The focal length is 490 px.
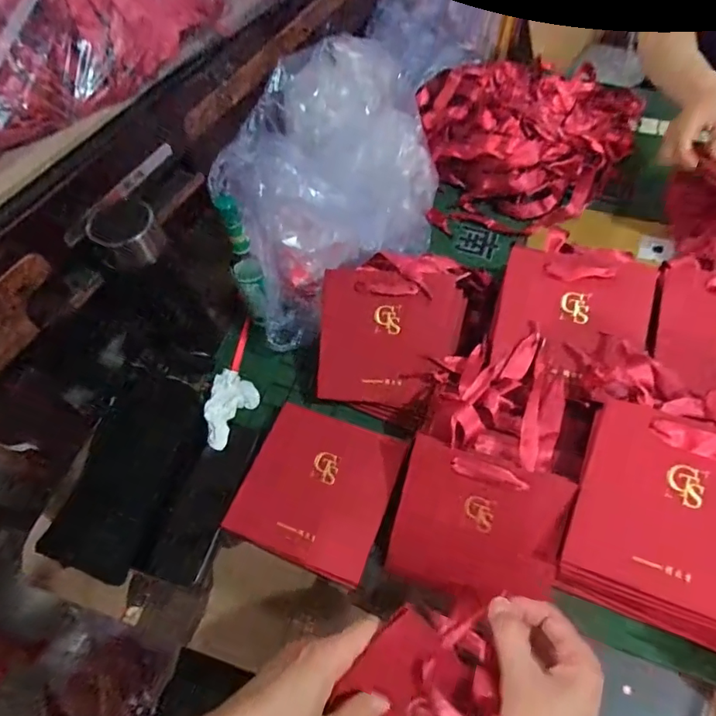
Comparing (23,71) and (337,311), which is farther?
(337,311)

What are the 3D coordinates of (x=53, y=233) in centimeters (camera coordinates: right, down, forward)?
(-25.5, -10.4, 41.4)

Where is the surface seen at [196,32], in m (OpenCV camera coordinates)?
(-0.155, -0.312, 0.475)

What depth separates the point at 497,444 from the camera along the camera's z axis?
0.444 metres

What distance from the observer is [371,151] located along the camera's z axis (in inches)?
22.66

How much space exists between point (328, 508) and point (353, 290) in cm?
22.5

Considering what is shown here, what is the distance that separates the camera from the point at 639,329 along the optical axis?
0.476 m

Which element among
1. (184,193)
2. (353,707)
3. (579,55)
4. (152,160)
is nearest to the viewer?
(353,707)

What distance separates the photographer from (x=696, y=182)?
1.997ft

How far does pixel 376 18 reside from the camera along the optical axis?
758 mm

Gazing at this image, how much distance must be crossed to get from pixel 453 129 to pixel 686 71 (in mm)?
305

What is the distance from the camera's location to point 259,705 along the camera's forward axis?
31.3 centimetres

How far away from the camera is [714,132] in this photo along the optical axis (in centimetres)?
61.0

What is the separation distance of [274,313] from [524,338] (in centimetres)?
26.4

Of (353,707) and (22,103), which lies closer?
(353,707)

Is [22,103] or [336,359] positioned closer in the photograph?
[22,103]

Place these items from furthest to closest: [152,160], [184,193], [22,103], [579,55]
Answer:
[579,55]
[184,193]
[152,160]
[22,103]

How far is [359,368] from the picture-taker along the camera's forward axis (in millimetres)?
532

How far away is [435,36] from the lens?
792mm

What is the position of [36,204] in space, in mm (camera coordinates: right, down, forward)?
(-259, -124, 399)

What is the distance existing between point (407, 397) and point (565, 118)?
1.558ft

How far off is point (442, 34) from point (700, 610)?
33.02 inches

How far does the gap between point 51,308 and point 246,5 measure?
366mm
